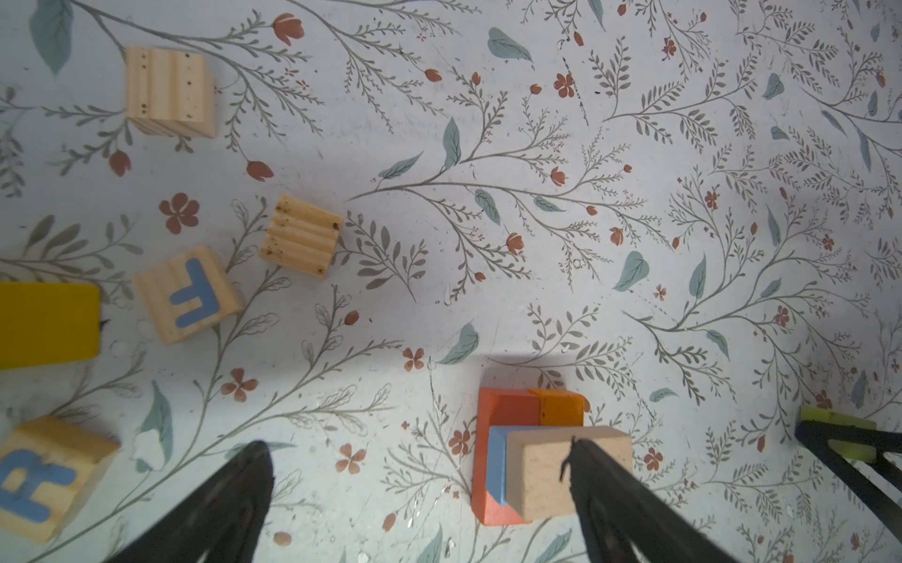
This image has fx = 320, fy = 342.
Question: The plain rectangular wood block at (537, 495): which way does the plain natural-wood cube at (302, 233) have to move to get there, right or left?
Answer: right

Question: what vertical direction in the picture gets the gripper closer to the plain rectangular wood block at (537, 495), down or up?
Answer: down

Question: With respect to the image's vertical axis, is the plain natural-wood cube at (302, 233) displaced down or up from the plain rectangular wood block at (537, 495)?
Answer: up

